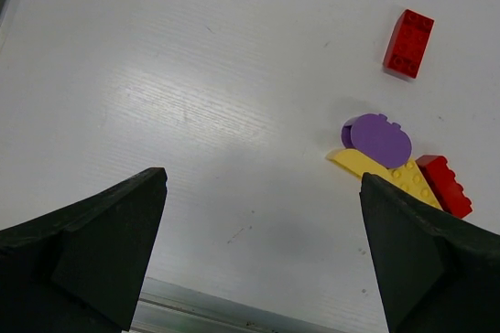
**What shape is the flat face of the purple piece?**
Rounded, roughly oval

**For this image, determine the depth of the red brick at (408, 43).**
35.5 cm

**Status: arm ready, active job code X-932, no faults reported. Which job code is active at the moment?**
X-932

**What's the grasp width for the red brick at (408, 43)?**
3.6 cm

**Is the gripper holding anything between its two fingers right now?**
No, the space between the fingers is empty.

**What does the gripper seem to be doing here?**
Handling toy building bricks

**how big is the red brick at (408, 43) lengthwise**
6.2 cm

